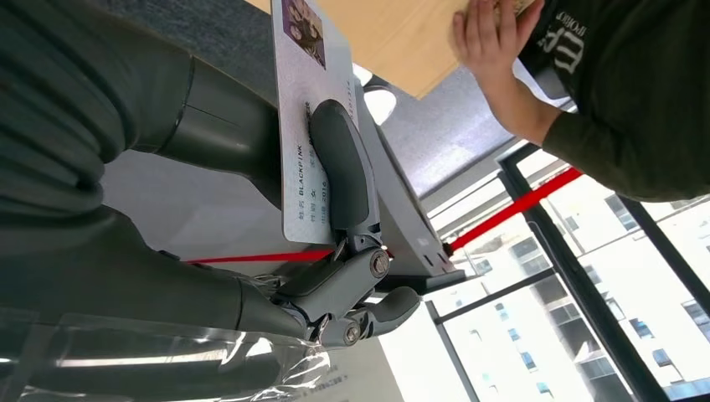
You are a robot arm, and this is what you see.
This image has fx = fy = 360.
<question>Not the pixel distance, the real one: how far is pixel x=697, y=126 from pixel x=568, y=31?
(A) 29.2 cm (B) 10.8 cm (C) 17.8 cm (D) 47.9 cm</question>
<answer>A</answer>
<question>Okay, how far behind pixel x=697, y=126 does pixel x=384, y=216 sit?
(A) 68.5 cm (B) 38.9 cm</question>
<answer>A</answer>
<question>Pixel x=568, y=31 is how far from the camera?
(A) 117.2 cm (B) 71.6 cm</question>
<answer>B</answer>
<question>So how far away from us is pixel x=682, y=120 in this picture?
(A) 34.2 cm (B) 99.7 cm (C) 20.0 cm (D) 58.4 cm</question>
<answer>D</answer>
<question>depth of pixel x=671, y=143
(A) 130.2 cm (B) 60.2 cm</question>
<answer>B</answer>
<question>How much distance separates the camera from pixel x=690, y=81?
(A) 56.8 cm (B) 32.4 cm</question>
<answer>A</answer>
